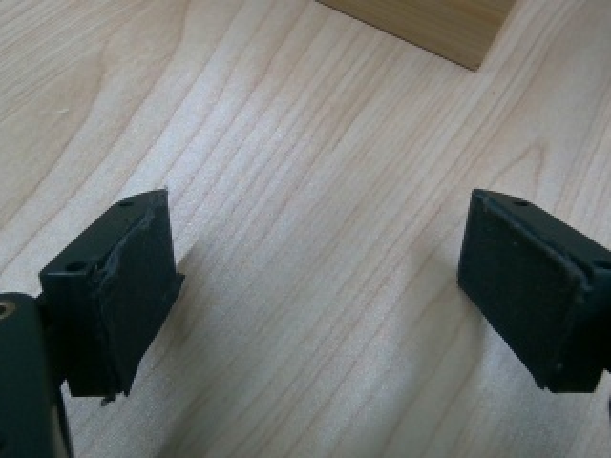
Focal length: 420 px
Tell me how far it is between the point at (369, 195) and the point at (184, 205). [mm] about 50 mm
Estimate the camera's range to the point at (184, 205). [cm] about 11.0 cm
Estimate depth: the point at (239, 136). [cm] about 12.0 cm
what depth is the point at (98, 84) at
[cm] about 12.7 cm
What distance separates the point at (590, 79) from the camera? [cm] about 13.6 cm
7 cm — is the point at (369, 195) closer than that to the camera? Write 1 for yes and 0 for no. 0
